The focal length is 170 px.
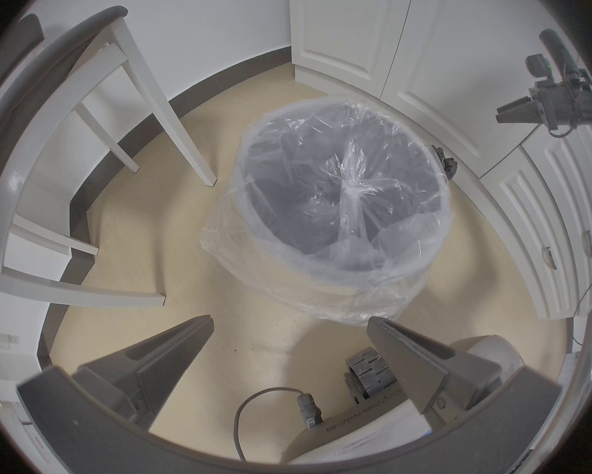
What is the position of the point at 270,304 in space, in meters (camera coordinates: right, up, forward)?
(-0.054, -0.142, 0.341)

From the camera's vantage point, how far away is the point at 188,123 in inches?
20.40

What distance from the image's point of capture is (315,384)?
28.8 centimetres

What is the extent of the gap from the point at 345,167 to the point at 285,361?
0.38 metres

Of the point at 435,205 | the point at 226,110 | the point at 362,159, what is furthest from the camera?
the point at 226,110

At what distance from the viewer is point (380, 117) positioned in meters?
0.18

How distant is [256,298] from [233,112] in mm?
642

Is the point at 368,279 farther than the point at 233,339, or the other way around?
the point at 233,339

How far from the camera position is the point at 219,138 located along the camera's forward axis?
18.96 inches

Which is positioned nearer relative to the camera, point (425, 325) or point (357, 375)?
point (357, 375)

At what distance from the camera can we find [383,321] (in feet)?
0.27

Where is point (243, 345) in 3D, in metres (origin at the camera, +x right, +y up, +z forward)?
(-0.109, -0.229, 0.312)

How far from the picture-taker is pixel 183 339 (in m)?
0.06

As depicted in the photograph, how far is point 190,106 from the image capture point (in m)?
0.53

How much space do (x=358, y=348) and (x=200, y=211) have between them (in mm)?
493

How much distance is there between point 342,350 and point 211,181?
1.676ft

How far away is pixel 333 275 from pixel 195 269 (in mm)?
356

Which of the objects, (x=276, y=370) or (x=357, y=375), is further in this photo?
(x=276, y=370)

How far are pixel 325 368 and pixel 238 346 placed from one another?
7.38 inches

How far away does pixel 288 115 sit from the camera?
18.0cm

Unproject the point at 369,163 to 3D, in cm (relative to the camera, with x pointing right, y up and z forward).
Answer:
(10.6, 10.5, 22.1)

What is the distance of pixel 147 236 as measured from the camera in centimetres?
37.9

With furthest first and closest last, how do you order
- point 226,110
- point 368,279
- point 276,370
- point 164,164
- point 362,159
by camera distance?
point 226,110 → point 164,164 → point 276,370 → point 362,159 → point 368,279
